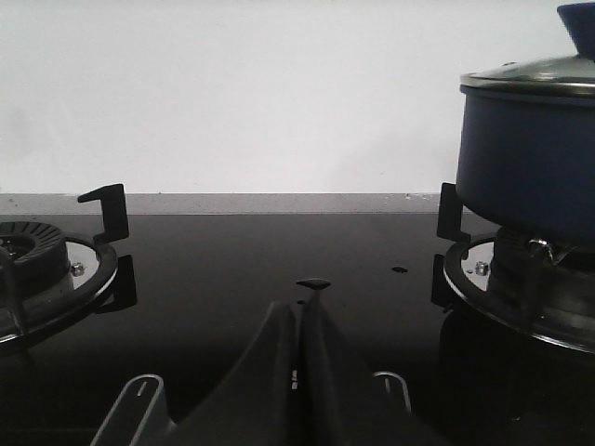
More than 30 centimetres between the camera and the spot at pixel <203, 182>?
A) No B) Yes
B
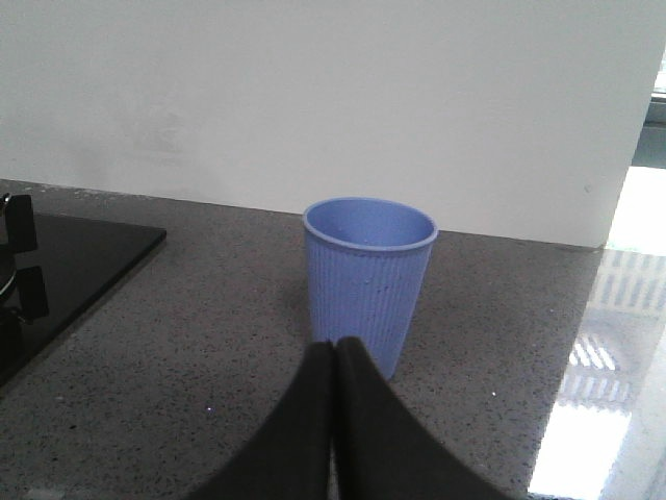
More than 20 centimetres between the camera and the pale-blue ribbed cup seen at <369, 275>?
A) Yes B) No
A
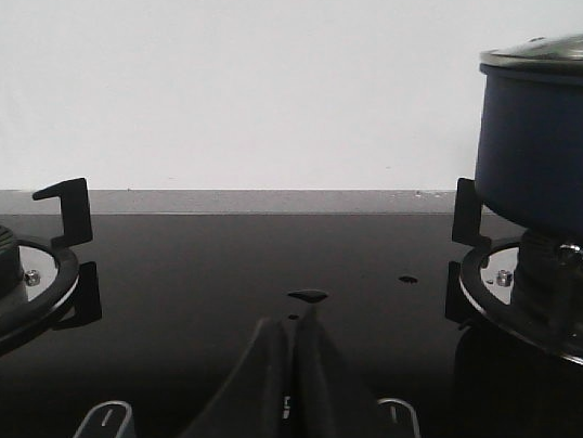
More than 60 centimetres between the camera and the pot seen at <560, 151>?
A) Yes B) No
B
